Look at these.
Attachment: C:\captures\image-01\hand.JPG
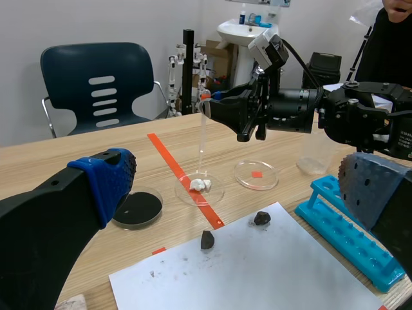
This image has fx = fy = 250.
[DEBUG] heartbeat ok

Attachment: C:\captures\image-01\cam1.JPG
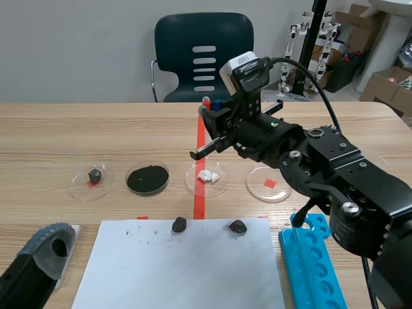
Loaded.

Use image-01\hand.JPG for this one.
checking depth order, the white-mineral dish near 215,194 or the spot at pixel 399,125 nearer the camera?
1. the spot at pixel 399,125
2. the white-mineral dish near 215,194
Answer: 1
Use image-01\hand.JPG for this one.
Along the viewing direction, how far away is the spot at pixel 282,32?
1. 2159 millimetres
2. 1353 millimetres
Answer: 1
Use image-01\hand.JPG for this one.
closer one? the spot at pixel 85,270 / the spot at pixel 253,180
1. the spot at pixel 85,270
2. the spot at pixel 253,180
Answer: 1
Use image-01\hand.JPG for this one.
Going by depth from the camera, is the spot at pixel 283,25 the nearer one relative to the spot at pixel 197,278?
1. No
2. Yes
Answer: 1
